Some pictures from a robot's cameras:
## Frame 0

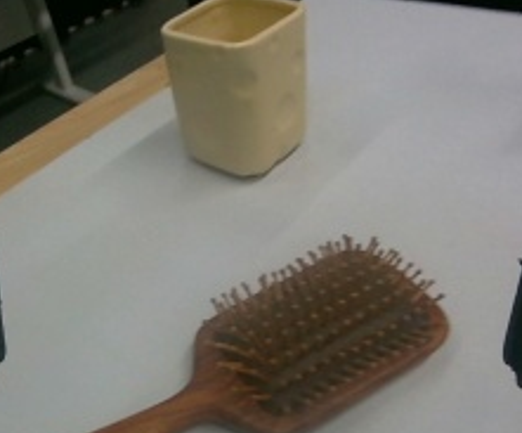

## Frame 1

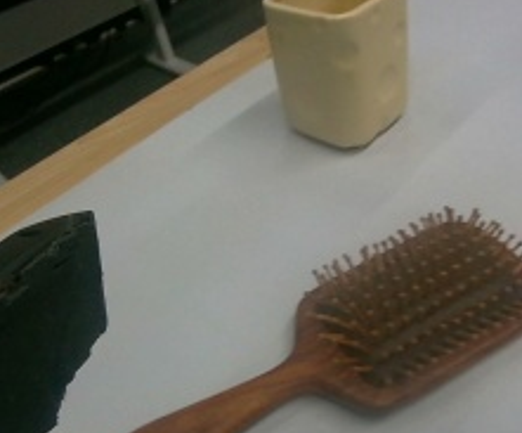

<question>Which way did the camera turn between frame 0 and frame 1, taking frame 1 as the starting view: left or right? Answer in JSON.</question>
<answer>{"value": "right"}</answer>
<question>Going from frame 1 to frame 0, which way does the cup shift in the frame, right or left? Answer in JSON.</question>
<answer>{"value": "left"}</answer>
